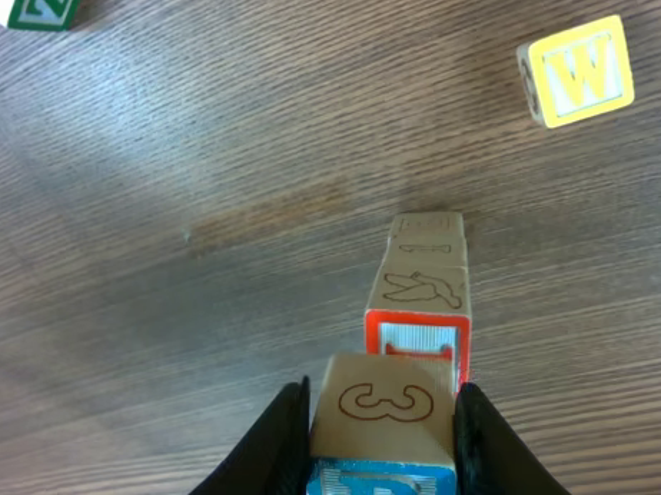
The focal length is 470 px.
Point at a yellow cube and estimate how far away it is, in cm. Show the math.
Location: (575, 63)
Edge pixels: (565, 31), (591, 116)
Span in pixels = √((591 − 565)² + (116 − 31)²) = 89 px
True span ≈ 3.0 cm
Depth = focal length × true span ÷ span in pixels = 470 × 3.0 ÷ 89 = 15.8 cm
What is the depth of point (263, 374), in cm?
25.8
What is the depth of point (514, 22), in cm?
18.0
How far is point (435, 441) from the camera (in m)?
0.09
